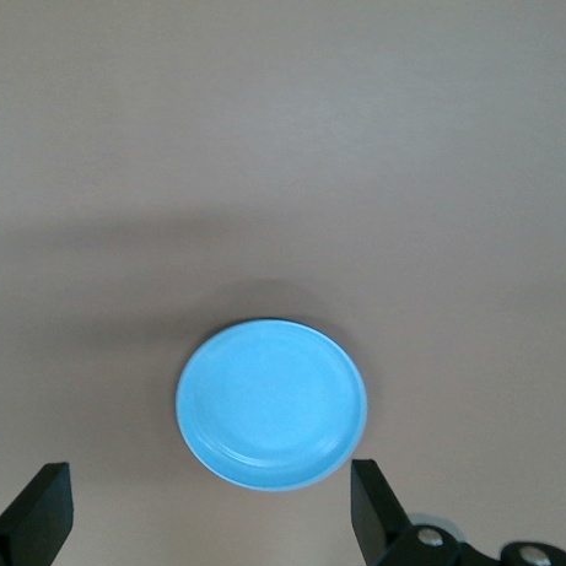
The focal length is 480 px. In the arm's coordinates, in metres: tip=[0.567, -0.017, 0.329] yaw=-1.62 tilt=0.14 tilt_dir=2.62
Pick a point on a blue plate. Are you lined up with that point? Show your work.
Blue plate: pixel (273, 403)
Where the gripper would land: (248, 276)
Error right in the picture ≈ 0.026 m
Error up in the picture ≈ -0.140 m
Picture right, in the arm's axes = (cos(yaw), sin(yaw)) = (cos(-1.62), sin(-1.62)) = (-0.049, -0.999)
Picture up, in the arm's axes = (-sin(yaw), cos(yaw)) = (0.999, -0.049)
Move = error right · picture right + error up · picture up = 0.026 · (-0.049, -0.999) + (-0.140) · (0.999, -0.049) = (-0.141, -0.019) m
Goal = tip + move = (0.567, -0.017) + (-0.141, -0.019) = (0.426, -0.036) m
Distance to move = √((-0.141)² + (-0.019)²) = 0.142 m
Lined up (within 0.02 m)? 0.142 ≥ 0.02, so no
